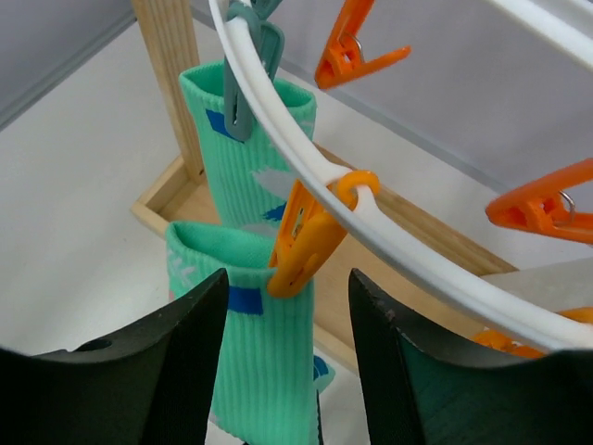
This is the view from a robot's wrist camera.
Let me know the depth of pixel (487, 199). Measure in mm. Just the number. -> 598
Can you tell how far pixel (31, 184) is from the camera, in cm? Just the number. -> 52.3
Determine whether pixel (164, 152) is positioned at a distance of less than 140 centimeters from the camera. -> Yes.
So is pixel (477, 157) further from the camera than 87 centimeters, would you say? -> No.
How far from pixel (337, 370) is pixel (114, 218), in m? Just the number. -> 0.374
